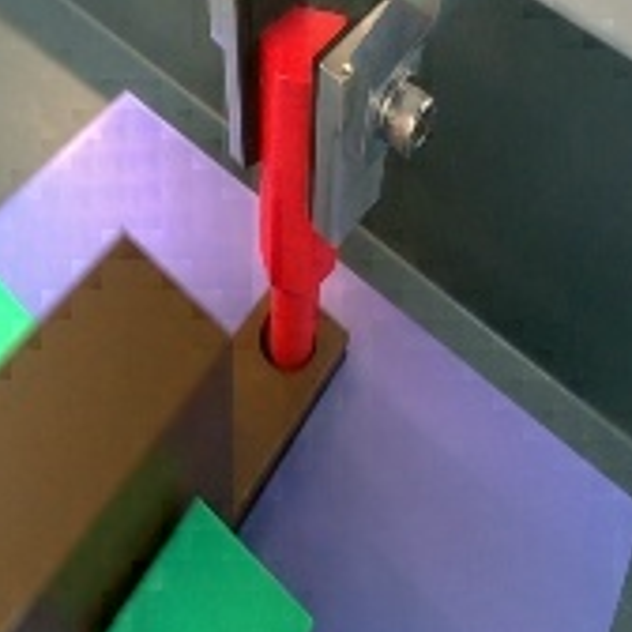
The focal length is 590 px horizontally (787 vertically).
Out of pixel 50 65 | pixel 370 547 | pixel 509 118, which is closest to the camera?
pixel 370 547

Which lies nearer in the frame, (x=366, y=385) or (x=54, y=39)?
(x=366, y=385)

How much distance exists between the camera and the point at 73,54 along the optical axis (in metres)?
0.336

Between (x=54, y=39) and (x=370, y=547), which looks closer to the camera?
(x=370, y=547)

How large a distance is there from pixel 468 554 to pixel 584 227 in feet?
0.401

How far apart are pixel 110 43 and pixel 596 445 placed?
0.308 meters

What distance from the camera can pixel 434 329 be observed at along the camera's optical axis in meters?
0.282

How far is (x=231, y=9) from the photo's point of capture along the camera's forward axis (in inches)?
4.89

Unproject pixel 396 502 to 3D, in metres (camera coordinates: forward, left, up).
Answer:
(0.185, -0.025, -0.043)

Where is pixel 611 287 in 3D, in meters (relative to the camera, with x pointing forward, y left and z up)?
(0.250, -0.121, 0.009)

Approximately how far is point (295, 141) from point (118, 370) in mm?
60

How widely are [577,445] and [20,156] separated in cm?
29.2

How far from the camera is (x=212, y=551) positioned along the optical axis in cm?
11.8

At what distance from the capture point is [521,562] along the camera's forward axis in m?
0.182

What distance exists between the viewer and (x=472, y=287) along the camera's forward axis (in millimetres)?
283

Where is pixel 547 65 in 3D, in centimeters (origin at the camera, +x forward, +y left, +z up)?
(23.0, -8.9, 7.3)

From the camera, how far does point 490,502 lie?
0.189 metres

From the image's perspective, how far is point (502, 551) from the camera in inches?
7.21

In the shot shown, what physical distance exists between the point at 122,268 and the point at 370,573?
104mm

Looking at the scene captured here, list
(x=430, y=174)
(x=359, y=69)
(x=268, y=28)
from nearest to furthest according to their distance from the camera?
(x=359, y=69)
(x=268, y=28)
(x=430, y=174)

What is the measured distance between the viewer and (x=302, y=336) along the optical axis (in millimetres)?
182

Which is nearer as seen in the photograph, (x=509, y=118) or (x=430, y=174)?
(x=509, y=118)

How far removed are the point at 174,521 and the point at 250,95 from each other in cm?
7.6
